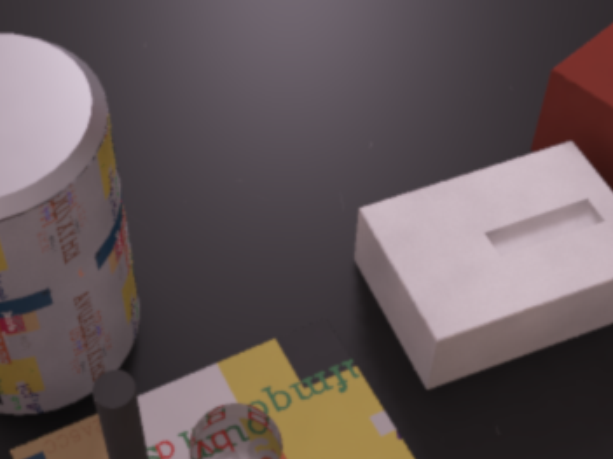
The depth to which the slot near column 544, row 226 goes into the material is 0.3 centimetres.
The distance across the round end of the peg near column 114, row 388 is 1.1 centimetres.
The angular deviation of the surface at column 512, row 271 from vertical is 90°.
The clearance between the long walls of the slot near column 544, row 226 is 1.1 centimetres.
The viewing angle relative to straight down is 37°.
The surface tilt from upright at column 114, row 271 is 0°.
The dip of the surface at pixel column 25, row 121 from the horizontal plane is 0°.
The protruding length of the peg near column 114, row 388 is 5.7 centimetres.
